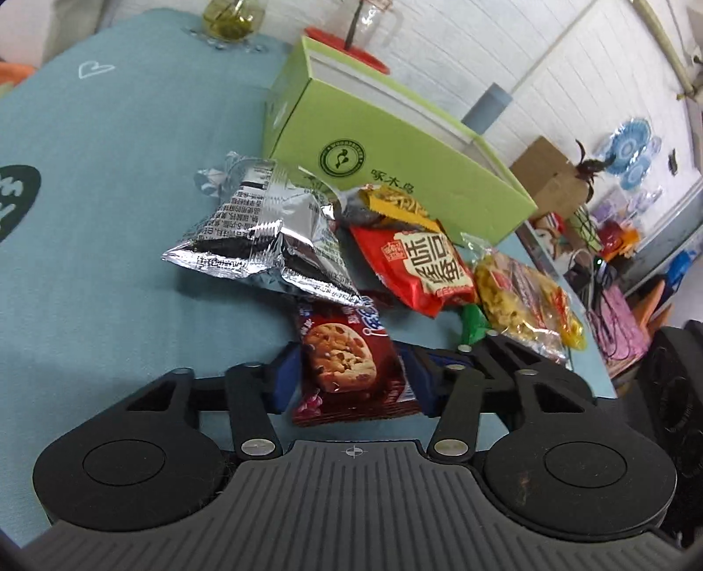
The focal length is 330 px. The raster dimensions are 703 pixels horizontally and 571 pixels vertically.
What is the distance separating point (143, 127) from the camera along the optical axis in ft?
0.66

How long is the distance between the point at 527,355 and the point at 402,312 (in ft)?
0.32

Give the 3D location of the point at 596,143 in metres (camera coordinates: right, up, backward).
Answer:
(0.896, 0.495, -0.918)

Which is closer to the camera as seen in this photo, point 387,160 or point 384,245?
point 384,245

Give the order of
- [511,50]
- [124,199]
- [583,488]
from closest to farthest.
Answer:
[583,488] → [124,199] → [511,50]

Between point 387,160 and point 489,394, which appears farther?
point 387,160

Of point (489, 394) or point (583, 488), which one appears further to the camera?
point (489, 394)

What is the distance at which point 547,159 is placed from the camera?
2.787 feet

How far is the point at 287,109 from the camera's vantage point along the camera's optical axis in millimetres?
211

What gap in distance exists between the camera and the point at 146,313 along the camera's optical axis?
133mm

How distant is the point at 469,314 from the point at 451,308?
0.04 meters

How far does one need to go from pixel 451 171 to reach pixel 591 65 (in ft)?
3.02

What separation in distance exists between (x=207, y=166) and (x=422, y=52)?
656 mm

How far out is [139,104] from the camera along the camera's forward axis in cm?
21.1

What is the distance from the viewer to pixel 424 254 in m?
0.23

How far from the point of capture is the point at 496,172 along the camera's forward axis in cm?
37.8

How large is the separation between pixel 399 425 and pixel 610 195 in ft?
5.26

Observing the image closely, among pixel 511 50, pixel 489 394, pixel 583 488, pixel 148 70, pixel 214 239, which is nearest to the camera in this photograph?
pixel 583 488

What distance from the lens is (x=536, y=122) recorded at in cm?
82.9

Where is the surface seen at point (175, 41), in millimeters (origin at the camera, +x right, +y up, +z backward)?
(-265, 338, -325)

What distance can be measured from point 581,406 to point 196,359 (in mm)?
152

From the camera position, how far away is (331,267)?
152 mm

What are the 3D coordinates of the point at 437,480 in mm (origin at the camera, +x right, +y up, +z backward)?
(15, -39, -51)
